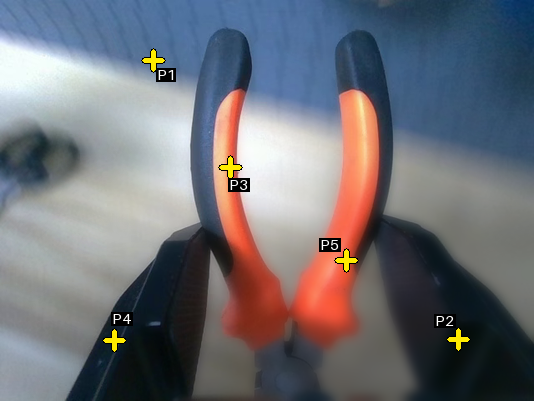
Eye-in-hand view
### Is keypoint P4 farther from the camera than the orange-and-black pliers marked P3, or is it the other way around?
the orange-and-black pliers marked P3

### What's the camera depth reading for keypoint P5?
0.089 m

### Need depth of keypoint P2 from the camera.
0.062 m

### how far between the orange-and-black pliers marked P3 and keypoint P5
0.040 m

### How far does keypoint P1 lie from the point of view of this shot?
0.296 m

